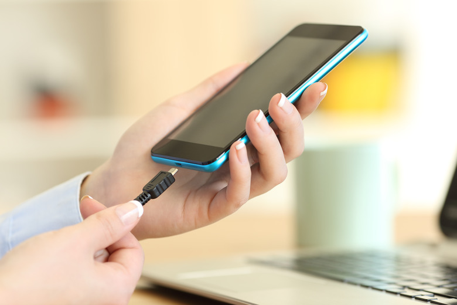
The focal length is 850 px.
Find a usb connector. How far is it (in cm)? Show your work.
Position in the image: (157, 186)
Edges: (139, 202), (177, 169)
Size in pixels = sqrt((177 - 139)**2 + (202 - 169)**2) = 50 px
Physical size ~ 2.7 cm
Depth = focal length * physical size / size in pixels = 850 * 2.7 / 50 = 45.9 cm
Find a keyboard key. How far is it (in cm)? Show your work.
Position in the image: (415, 294)
Edges: (400, 294), (432, 294)
Size in pixels = 432 - 400 = 32 px
Physical size ~ 1.7 cm
Depth = focal length * physical size / size in pixels = 850 * 1.7 / 32 = 45.2 cm
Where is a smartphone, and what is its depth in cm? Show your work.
Position in the image: (256, 94)
Edges: (163, 163), (355, 26)
Size in pixels = sqrt((355 - 163)**2 + (163 - 26)**2) = 236 px
Physical size ~ 14.4 cm
Depth = focal length * physical size / size in pixels = 850 * 14.4 / 236 = 51.9 cm
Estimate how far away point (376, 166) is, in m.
0.66
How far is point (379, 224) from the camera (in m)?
0.66
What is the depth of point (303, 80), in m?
0.49
